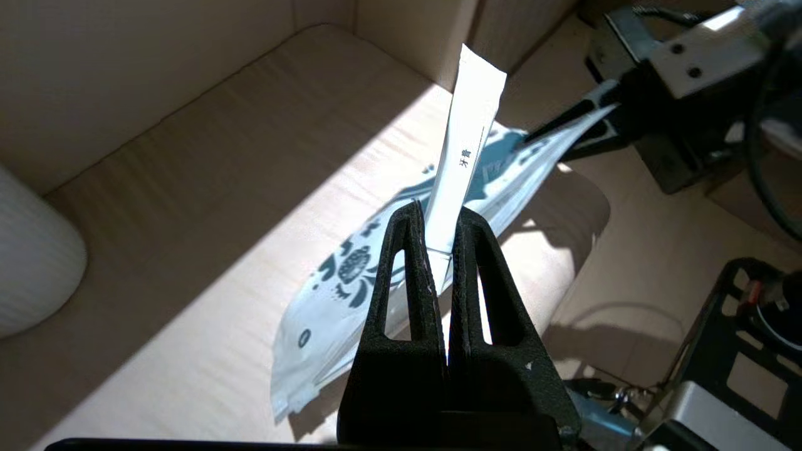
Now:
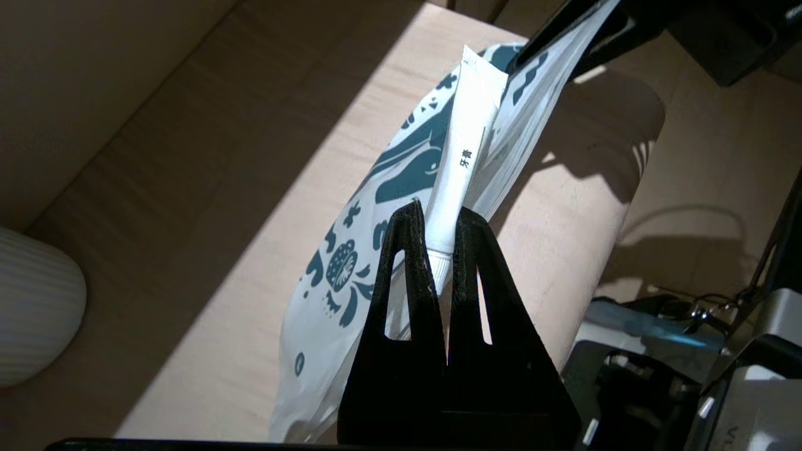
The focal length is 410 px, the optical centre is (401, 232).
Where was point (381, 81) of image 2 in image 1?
[387, 139]
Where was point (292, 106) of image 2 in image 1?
[307, 142]
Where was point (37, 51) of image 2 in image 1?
[107, 53]
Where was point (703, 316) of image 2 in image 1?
[625, 399]
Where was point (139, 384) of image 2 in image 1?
[116, 359]
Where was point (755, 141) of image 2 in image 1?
[691, 255]
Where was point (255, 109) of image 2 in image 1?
[274, 137]
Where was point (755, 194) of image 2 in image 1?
[686, 302]
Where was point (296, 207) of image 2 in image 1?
[294, 228]
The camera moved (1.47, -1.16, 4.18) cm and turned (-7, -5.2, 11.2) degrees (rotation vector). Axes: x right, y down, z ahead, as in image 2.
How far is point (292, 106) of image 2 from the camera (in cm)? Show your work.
Same point in image 1: (307, 142)
Lens distortion: small
Without the rotation = (307, 142) rotated by (7, 5.2, -11.2) degrees = (322, 107)
Parallax in x = 322 - 292 = 30 px
Pixels from centre = 322 - 401 = -79 px
Depth = (focal length * move right - pixels from centre * move ahead) / parallax = (410 * 1.47 - (-79) * 4.18) / 30 = (602.7 - (-330.22)) / 30 = 932.92 / 30 = 31.1 cm
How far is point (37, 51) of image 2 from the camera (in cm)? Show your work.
Same point in image 1: (107, 53)
Lens distortion: small
Without the rotation = (107, 53) rotated by (7, 5.2, -11.2) degrees = (114, 62)
Parallax in x = 114 - 37 = 77 px
Pixels from centre = 114 - 401 = -287 px
Depth = (focal length * move right - pixels from centre * move ahead) / parallax = (410 * 1.47 - (-287) * 4.18) / 77 = (602.7 - (-1199.66)) / 77 = 1802.36 / 77 = 23.4 cm
